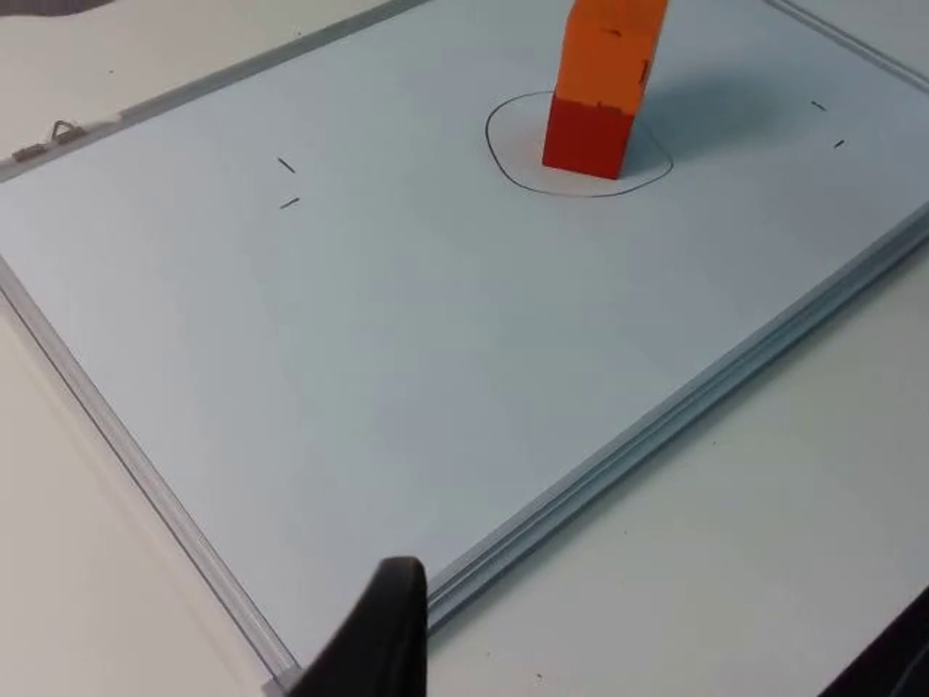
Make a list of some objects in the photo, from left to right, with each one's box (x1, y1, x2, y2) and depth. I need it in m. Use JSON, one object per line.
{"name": "whiteboard", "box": [0, 0, 929, 661], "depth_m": 0.498}
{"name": "orange and red block", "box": [543, 0, 668, 180], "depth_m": 0.492}

